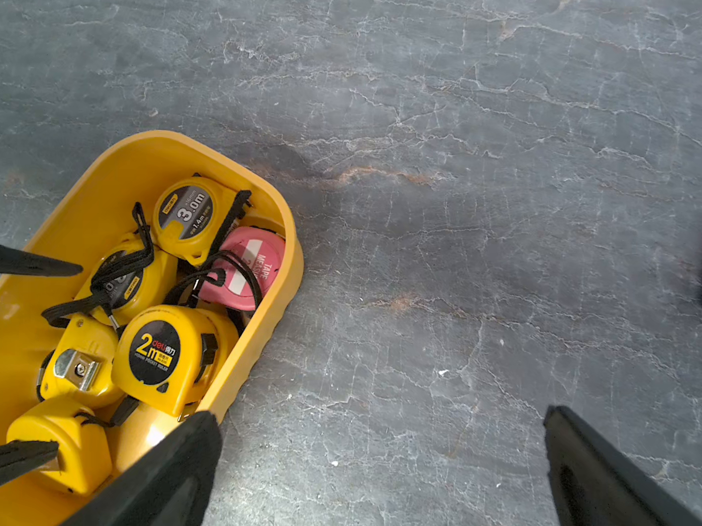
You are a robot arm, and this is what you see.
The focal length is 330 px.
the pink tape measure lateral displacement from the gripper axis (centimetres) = left: 10
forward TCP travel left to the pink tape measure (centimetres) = 16
